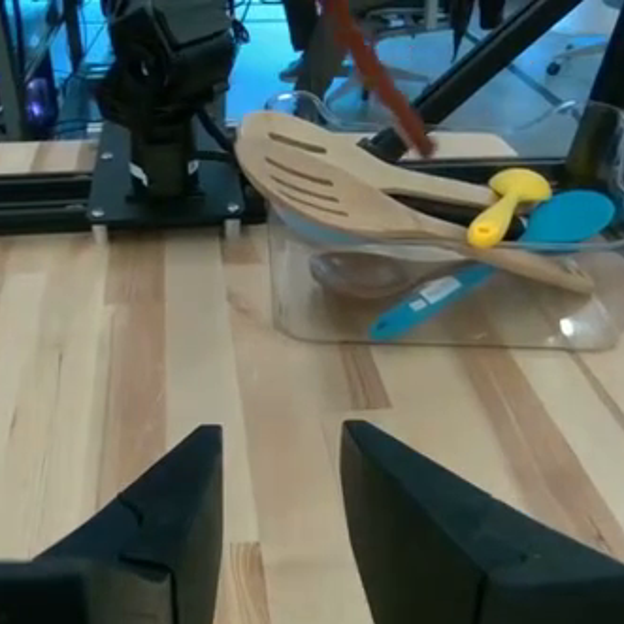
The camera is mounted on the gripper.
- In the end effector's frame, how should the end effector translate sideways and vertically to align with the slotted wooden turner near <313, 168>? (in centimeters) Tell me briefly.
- Move 3.2 centimetres to the right and 3.3 centimetres up.
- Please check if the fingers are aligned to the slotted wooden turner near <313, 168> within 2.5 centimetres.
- nope
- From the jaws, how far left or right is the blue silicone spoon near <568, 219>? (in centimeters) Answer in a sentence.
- I need to move sideways to line up with the blue silicone spoon near <568, 219>, and the move is 22.3 centimetres to the right.
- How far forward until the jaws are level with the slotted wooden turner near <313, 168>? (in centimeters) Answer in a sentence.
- The axial distance from the jaws to the slotted wooden turner near <313, 168> is 24.1 centimetres.
